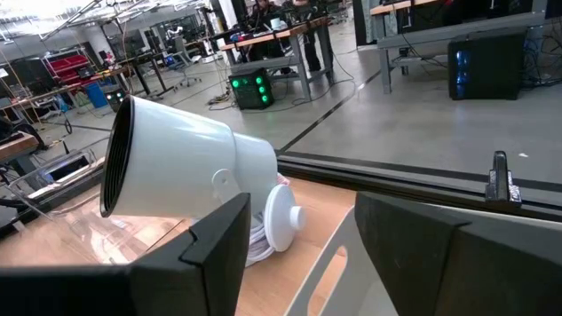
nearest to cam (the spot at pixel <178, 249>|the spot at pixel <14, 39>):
The spot at pixel <178, 249>
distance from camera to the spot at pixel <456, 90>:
2.48 meters
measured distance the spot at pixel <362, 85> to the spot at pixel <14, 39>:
4.51 meters
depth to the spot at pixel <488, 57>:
2.24 meters
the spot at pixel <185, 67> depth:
5.02 meters
